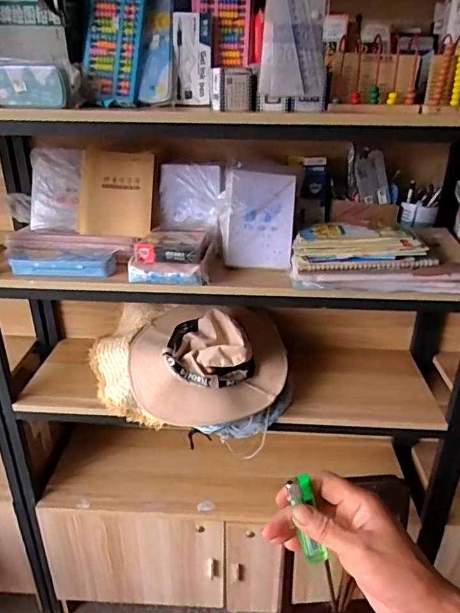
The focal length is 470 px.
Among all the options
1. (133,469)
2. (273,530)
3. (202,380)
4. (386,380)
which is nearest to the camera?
(273,530)

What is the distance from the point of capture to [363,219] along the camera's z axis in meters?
1.028

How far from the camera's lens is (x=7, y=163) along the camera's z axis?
3.570ft

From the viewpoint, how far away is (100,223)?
3.280ft

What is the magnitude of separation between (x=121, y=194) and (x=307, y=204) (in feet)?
1.320

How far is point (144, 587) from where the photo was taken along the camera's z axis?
1.288m

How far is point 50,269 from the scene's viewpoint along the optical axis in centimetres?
91.9

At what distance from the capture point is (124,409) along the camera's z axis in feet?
3.312

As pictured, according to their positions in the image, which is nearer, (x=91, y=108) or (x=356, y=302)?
(x=91, y=108)

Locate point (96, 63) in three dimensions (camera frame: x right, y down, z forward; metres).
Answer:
(-0.241, -0.440, 0.853)

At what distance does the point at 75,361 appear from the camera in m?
1.183

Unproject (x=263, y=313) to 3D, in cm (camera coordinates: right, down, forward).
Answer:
(8.5, 1.7, 119.7)

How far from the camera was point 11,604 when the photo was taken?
54.23 inches

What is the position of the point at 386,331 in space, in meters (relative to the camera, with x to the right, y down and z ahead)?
(0.412, 0.065, 1.239)

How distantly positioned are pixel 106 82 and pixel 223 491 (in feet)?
3.152

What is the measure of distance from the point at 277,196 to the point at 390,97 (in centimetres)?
26.9

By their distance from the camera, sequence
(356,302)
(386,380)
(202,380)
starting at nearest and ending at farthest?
(356,302), (202,380), (386,380)

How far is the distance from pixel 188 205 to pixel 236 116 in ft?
0.911

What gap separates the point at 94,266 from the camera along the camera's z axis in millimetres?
922

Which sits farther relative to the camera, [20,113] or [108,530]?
[108,530]

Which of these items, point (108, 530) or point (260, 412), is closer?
point (260, 412)

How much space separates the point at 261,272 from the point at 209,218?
0.186 meters

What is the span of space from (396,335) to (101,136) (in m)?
0.877
